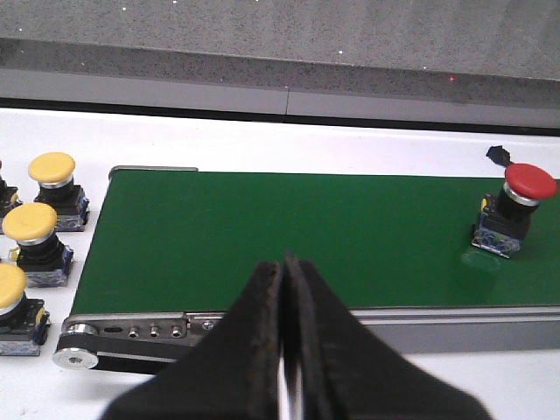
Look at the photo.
Q: Estimate the camera's range to the spot at pixel (286, 60).
a. 0.53 m
b. 0.92 m
A: a
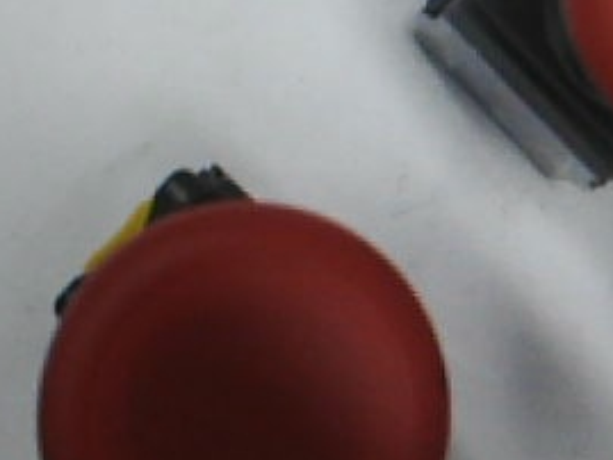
Q: Estimate the camera's range to the spot at pixel (285, 190).
a. 0.09 m
b. 0.66 m
c. 0.18 m
d. 0.34 m
A: c
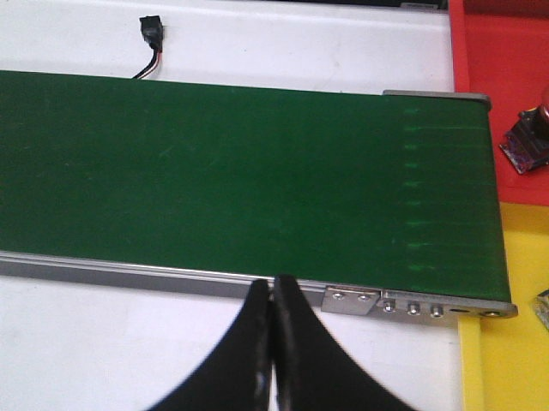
Q: Estimate the camera's range to the spot at pixel (425, 35).
a. 0.20 m
b. 0.44 m
c. 0.09 m
A: b
